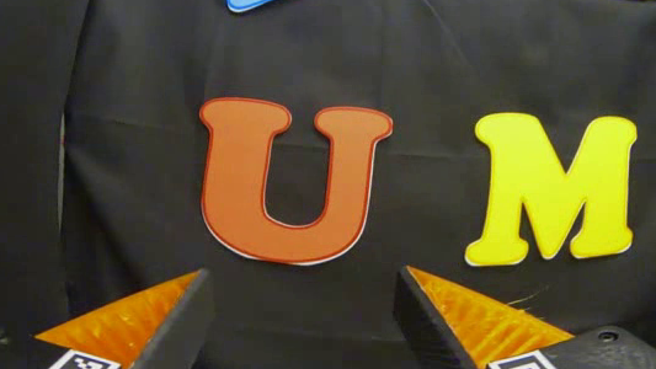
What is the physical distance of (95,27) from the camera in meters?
0.59

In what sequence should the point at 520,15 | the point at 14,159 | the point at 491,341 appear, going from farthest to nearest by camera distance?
the point at 520,15 > the point at 14,159 > the point at 491,341

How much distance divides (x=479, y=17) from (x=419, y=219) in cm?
38.9

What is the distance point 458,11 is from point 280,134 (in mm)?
379

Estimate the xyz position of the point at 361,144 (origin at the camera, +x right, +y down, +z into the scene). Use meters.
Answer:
(0.051, -0.069, 0.599)

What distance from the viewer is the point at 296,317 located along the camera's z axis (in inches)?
23.93

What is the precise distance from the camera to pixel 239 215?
61.0 centimetres

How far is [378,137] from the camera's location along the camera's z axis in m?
0.60

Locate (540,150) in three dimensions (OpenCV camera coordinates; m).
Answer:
(0.346, -0.046, 0.574)

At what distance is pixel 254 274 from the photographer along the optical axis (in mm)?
608

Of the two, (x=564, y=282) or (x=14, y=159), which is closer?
(x=14, y=159)

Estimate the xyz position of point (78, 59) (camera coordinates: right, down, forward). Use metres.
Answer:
(-0.468, -0.237, 0.589)

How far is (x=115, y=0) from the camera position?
582 mm

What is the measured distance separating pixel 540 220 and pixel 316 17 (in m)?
0.54

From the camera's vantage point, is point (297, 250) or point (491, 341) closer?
point (491, 341)

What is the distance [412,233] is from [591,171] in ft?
1.08

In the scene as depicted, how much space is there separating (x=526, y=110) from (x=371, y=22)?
30.7 centimetres

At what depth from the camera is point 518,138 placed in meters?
0.58

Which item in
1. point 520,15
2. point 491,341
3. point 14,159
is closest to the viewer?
point 491,341

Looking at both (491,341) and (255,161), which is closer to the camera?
(491,341)

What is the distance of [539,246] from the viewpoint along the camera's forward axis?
1.905ft

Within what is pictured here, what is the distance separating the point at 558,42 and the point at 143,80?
72.8 centimetres

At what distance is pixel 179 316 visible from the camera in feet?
0.39
